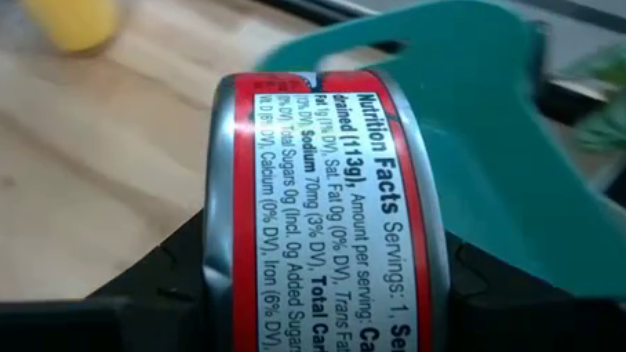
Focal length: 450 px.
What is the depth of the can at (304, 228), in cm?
6.3
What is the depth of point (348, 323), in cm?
5.8
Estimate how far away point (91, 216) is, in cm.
36.4
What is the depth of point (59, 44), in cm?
44.1
